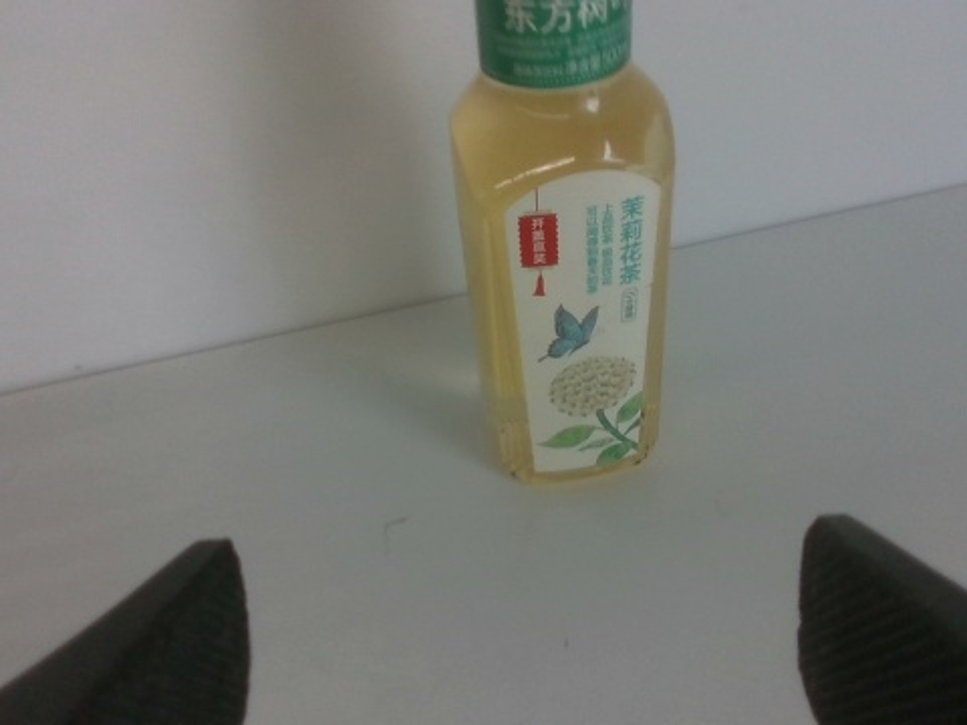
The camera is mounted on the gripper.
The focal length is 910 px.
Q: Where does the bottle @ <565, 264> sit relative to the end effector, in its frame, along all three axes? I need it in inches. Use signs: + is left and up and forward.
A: (-0.6, 0.0, 6.0)
